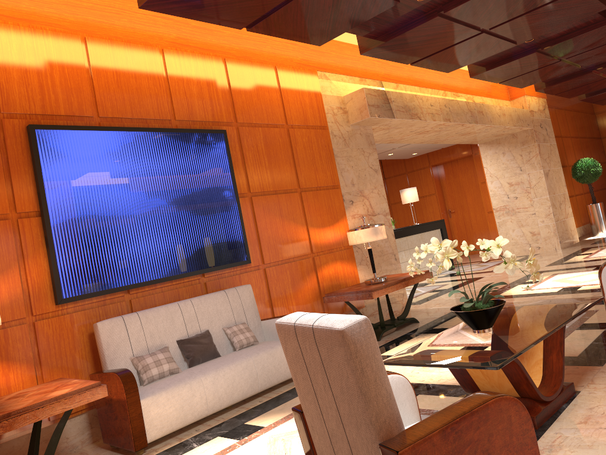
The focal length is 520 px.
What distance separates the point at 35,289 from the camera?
4043 mm

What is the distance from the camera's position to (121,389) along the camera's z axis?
366 centimetres

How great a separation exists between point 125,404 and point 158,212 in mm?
1801

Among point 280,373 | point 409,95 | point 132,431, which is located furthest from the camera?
point 409,95

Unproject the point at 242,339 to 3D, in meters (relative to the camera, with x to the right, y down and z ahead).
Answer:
(-0.54, 1.20, 4.73)

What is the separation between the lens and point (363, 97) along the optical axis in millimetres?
7213

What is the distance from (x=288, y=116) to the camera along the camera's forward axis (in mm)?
6465

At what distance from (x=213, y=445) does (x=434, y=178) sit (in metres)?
12.4

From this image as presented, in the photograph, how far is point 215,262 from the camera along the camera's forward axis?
17.1 feet

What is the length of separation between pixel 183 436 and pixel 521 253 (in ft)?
33.1

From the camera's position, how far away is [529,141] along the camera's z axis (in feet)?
38.4

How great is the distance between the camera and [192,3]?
13.8 ft

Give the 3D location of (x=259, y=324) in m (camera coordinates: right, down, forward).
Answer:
(-0.43, 1.15, 5.13)

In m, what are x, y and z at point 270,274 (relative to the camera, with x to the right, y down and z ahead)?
(-0.36, 0.74, 5.77)

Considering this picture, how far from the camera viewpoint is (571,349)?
4.14 m

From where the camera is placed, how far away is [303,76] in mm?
6813

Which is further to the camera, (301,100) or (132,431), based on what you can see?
(301,100)

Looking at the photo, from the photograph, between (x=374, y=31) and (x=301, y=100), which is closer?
(x=374, y=31)

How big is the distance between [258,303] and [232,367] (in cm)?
130

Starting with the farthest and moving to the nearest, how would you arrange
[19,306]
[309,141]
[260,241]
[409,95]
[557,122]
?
[557,122], [409,95], [309,141], [260,241], [19,306]

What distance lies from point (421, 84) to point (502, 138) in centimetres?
401

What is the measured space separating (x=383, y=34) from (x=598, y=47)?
13.8 ft

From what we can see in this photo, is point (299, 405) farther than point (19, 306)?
No
